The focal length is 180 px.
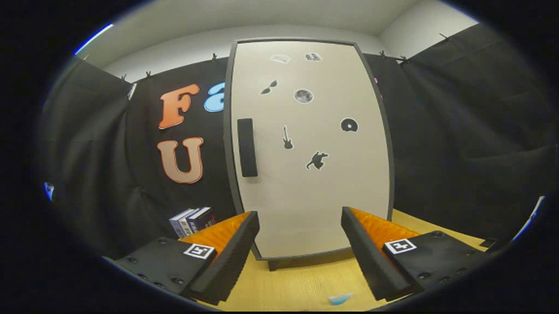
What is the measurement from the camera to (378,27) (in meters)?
1.670

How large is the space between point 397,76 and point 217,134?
1.297 metres

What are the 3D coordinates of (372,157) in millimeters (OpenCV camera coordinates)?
(225, 1, 391)

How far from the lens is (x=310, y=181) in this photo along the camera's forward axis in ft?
1.267

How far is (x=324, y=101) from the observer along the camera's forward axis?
38.7 cm

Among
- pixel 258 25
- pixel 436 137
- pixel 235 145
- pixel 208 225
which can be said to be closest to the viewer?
pixel 235 145

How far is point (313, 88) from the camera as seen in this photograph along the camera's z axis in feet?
1.272

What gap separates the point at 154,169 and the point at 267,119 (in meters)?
0.922

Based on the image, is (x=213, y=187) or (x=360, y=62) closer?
(x=360, y=62)

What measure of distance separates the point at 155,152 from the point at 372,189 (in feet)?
3.631

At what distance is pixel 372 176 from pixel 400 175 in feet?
2.442

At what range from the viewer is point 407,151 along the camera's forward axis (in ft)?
3.034

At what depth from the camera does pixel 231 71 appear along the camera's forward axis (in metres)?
0.380

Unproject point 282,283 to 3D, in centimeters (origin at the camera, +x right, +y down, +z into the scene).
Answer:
(-0.3, 41.1, 38.2)

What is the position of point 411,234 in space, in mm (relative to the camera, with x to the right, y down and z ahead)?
(82, 59, 80)

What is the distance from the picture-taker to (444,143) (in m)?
0.759

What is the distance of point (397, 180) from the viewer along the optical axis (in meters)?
0.923

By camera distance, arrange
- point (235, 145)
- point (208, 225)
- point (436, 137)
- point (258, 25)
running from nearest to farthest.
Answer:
point (235, 145)
point (208, 225)
point (436, 137)
point (258, 25)

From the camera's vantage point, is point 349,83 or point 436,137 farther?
point 436,137

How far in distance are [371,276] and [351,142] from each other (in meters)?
0.361

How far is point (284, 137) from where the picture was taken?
380 mm

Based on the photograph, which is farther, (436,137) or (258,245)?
(436,137)

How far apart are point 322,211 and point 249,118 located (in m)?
0.288
